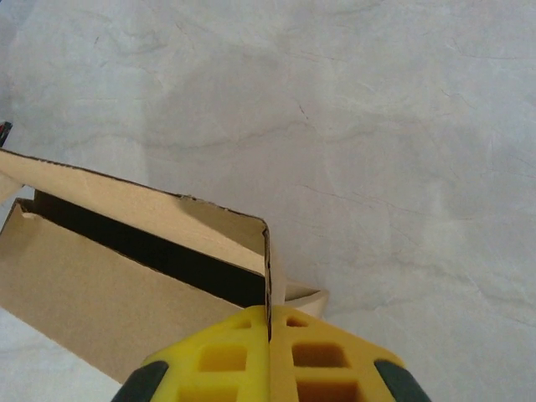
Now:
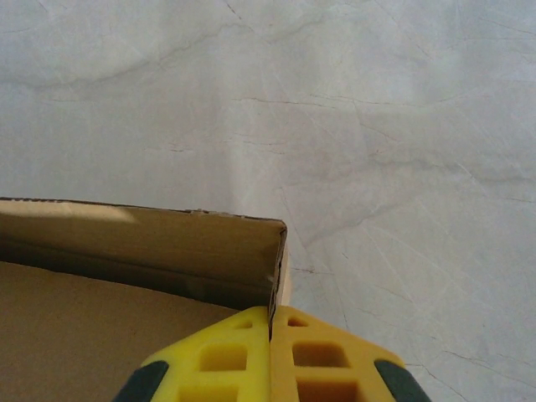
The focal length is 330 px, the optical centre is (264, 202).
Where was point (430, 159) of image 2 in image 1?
[444, 267]
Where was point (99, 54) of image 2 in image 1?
[193, 127]
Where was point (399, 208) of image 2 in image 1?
[410, 303]
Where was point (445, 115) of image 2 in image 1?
[464, 233]
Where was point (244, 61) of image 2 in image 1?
[304, 154]
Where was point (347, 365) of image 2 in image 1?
on the gripper
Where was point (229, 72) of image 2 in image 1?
[291, 161]
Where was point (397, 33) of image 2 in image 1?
[434, 154]
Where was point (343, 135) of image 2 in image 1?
[374, 231]
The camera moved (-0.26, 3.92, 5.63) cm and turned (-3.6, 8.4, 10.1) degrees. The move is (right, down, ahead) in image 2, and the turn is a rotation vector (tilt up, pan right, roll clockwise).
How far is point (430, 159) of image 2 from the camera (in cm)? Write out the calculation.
In image 1: (444, 267)
Lens distortion: small
Corrected for the turn = (444, 267) rotated by (3.6, -8.4, -10.1) degrees = (391, 216)
Disparity in y = 216 - 159 = 57 px
Pixels from centre = 216 - 202 = 14 px
Depth = (focal length * move down - pixels from centre * move ahead) / disparity = (330 * 3.92 - 14 * 5.63) / 57 = (1293.6 - 78.82) / 57 = 1214.78 / 57 = 21.3 cm
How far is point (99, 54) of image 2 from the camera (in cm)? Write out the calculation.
In image 1: (193, 127)
Lens distortion: small
Corrected for the turn = (193, 127) rotated by (3.6, -8.4, -10.1) degrees = (124, 120)
Disparity in y = 120 - 54 = 66 px
Pixels from centre = 120 - 202 = -82 px
Depth = (focal length * move down - pixels from centre * move ahead) / disparity = (330 * 3.92 - (-82) * 5.63) / 66 = (1293.6 - (-461.66)) / 66 = 1755.26 / 66 = 26.6 cm
